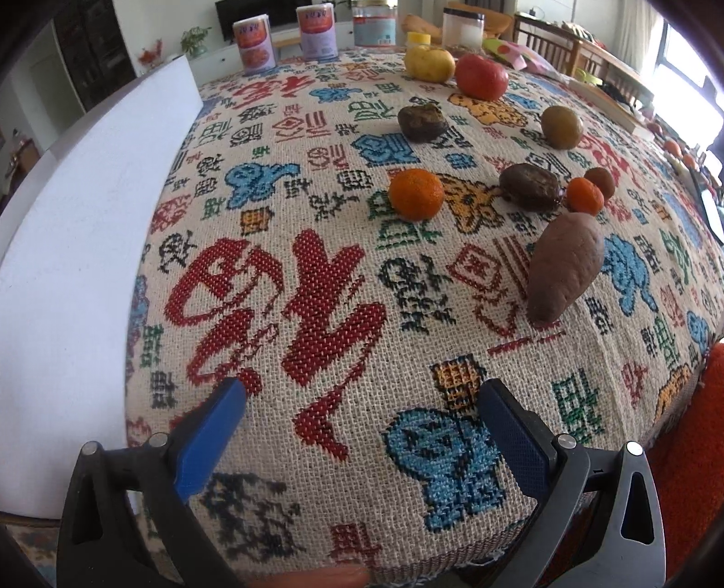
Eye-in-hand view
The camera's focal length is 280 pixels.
estimated 3D distance, the point at <153, 172> to the point at <494, 199> (m): 0.271
estimated 3D distance, the point at <489, 365> to the point at <303, 91> (m): 0.357
estimated 3D distance, the point at <520, 354> to the point at <184, 406> (m): 0.162
closest between the point at <489, 365> and the point at <494, 199>: point at <489, 365>
depth at the point at <303, 91> (m): 0.282
shallower of the point at <184, 406> and the point at <153, 172>: point at <184, 406>
the point at <520, 354> camera depth (m): 0.115
